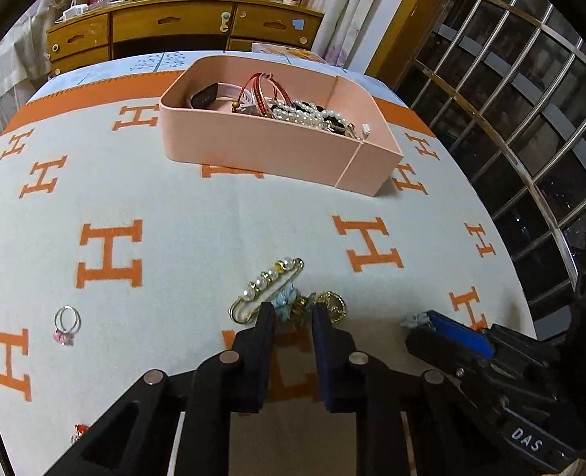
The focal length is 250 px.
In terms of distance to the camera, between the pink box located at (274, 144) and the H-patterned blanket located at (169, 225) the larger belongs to the pink box.
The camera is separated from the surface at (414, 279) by 16.9 cm.
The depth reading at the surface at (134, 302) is 10.9 cm.
